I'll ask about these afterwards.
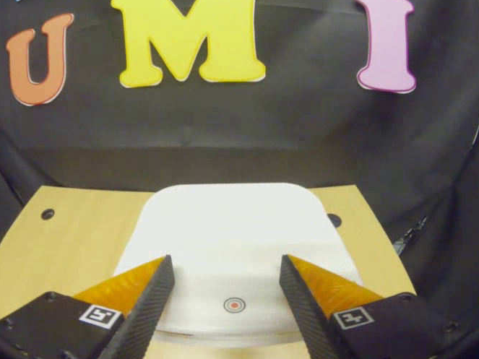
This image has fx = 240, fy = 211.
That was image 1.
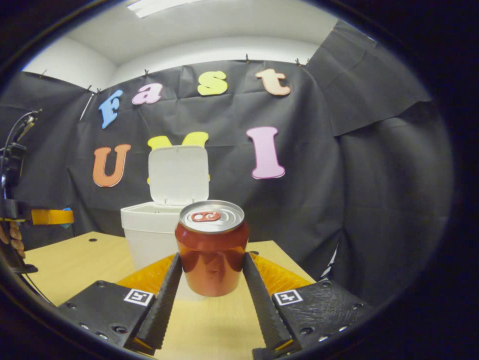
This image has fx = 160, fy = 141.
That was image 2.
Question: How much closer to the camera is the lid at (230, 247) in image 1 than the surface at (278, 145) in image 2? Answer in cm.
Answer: 57.7 cm

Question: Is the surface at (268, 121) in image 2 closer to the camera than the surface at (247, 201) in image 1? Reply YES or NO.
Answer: NO

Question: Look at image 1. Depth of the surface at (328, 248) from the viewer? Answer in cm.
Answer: 20.2 cm

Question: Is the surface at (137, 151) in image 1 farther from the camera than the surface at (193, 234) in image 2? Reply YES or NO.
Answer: YES

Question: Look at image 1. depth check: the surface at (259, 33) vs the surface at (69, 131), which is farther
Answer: the surface at (69, 131)

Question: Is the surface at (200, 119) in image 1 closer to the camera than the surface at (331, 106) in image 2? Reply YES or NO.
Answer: YES

